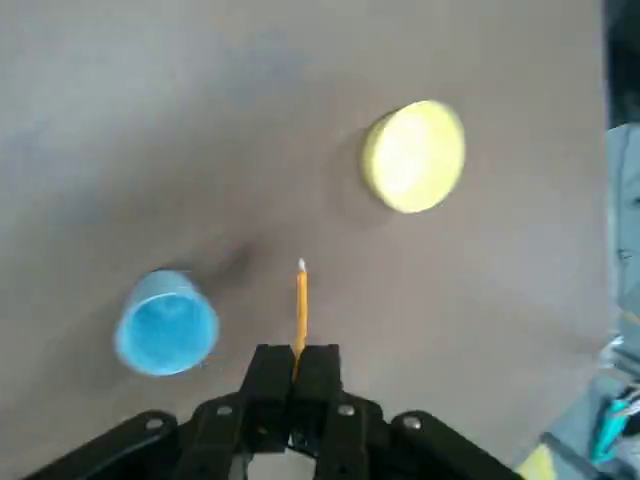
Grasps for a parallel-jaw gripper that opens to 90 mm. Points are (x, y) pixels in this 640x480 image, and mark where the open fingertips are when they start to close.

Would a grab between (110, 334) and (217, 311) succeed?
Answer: Yes

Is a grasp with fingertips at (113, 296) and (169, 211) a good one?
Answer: No

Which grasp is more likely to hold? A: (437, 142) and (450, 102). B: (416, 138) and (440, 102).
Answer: B

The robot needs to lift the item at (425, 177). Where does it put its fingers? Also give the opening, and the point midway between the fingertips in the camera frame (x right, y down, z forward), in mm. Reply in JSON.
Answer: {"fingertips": [[356, 114], [382, 154]], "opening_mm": 55, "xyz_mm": [51, -119, 421]}

